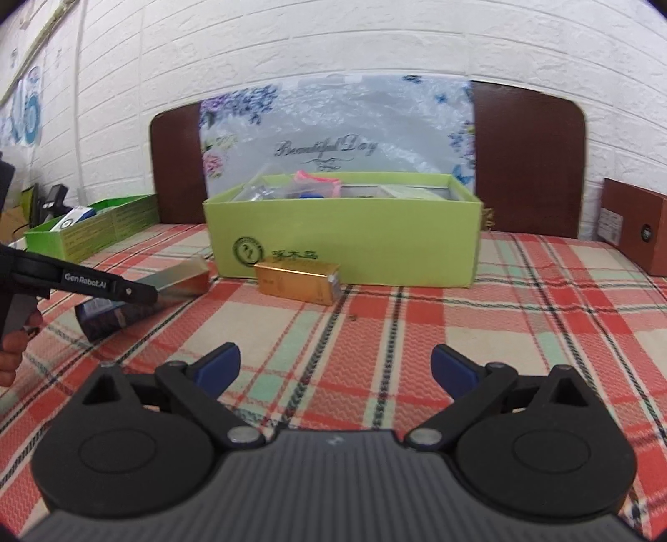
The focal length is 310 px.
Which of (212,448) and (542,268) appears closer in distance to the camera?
(212,448)

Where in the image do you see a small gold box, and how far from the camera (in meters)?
(298, 282), 0.273 meters

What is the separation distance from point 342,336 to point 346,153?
1.080ft

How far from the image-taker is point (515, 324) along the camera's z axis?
0.740 feet

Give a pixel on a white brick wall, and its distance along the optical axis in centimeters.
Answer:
(333, 38), 40.9 centimeters

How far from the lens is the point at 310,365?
0.654 ft

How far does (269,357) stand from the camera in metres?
0.208

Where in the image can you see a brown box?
(634,232)

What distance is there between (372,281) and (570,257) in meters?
0.279

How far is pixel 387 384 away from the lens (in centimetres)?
18.0

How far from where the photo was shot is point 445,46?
37.2cm

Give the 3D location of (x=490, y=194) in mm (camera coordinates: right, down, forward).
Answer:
(243, -117, 427)

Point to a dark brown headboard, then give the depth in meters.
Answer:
(530, 158), 0.387 meters

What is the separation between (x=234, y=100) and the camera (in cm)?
47.0

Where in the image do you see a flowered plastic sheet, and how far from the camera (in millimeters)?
(333,133), 454 millimeters

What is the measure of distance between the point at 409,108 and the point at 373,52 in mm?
117

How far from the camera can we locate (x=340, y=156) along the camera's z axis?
0.466 meters

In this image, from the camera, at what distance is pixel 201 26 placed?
438 mm

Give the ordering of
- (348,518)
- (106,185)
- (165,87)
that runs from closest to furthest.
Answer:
(348,518) < (165,87) < (106,185)

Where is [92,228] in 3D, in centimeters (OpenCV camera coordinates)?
(-43.7, -7.4, 43.4)

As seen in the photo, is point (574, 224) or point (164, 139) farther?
point (164, 139)

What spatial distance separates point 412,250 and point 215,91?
489mm
